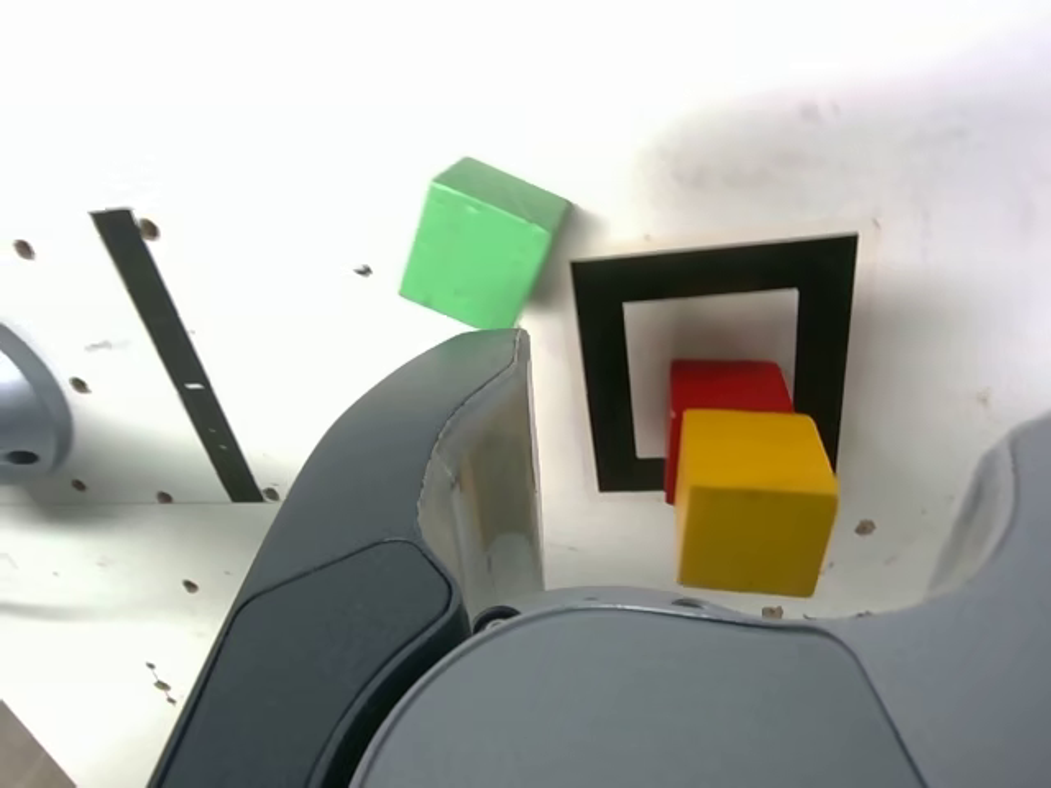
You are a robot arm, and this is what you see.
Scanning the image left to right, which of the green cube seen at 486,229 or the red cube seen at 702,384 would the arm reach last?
the red cube
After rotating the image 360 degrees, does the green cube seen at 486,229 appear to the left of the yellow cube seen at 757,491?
yes
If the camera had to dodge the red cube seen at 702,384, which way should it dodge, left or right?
left
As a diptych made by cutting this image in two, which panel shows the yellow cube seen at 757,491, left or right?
right
